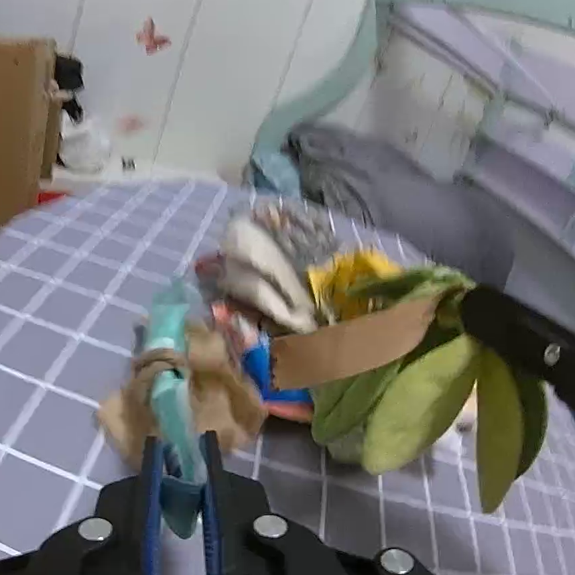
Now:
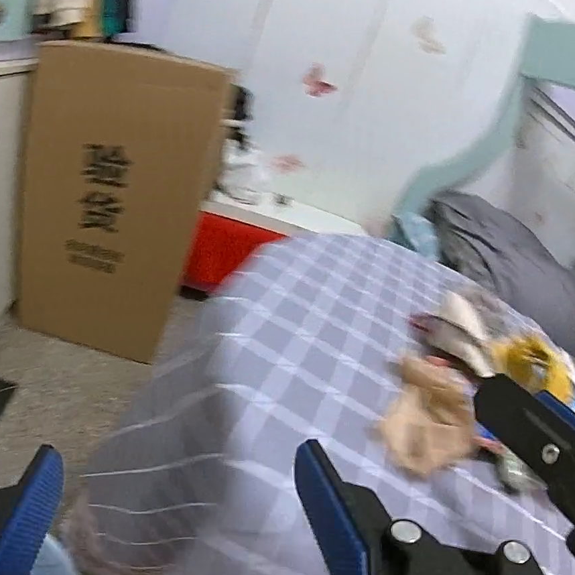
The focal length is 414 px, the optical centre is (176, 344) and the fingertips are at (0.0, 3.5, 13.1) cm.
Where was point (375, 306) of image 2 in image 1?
[141, 256]
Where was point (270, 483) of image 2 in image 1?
out of view
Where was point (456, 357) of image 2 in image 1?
[241, 301]
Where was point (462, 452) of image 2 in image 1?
[236, 428]
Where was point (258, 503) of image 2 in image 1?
out of view
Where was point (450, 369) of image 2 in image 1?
[234, 318]
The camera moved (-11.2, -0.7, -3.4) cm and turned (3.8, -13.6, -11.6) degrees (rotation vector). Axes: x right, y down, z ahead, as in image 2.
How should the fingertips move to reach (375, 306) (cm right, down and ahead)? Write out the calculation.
Match in image 1: (141, 256)
Lens distortion: too large to triangulate
Depth: about 32.2 cm
Right of the camera: about 16.9 cm
Down from the camera: about -3.2 cm
Offset = (right, down, depth) - fingertips = (16.9, -3.2, 32.2) - (0.0, 3.5, 13.1) = (16.9, -6.7, 19.1) cm
Between the fingers? no
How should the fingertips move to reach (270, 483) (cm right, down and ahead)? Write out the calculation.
Match in image 1: out of view, so can't triangulate
Depth: about 17.0 cm
Right of the camera: about 4.1 cm
Down from the camera: about 6.1 cm
Offset = (right, down, depth) - fingertips = (4.1, 6.1, 17.0) - (0.0, 3.5, 13.1) = (4.1, 2.6, 3.9) cm
Between the fingers? no
